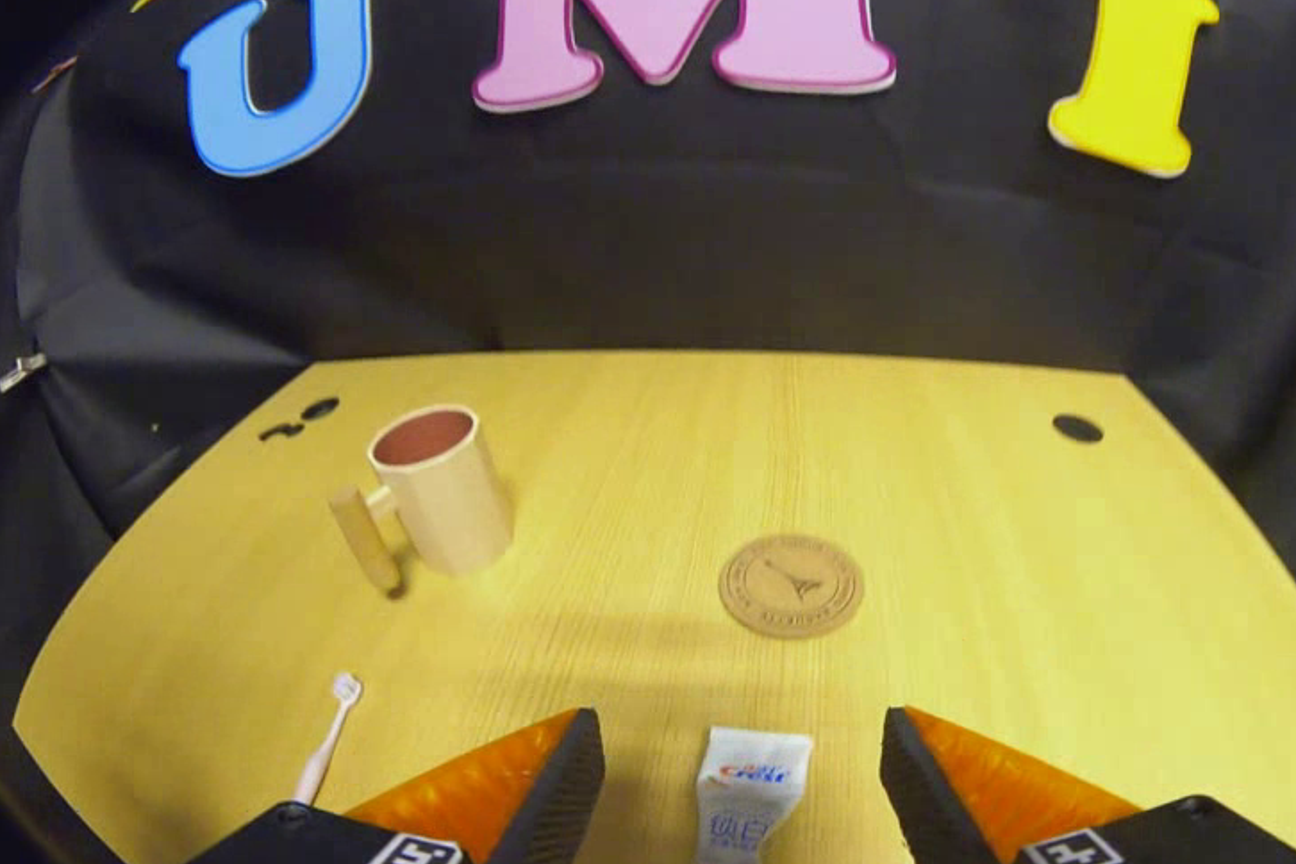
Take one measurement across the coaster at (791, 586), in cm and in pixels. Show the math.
Real size ≈ 9.0 cm
Edge pixels: (720, 587), (863, 587)
Apparent size = 863 − 720 = 143 px
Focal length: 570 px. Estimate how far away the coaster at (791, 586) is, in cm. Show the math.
Distance = focal length × real size / apparent size = 570 × 9.0 / 143 = 35.9 cm
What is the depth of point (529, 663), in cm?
29.9
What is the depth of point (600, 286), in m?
0.567
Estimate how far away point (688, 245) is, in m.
0.525
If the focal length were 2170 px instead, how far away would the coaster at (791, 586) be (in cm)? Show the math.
Distance = focal length × real size / apparent size = 2170 × 9.0 / 143 = 136.6 cm
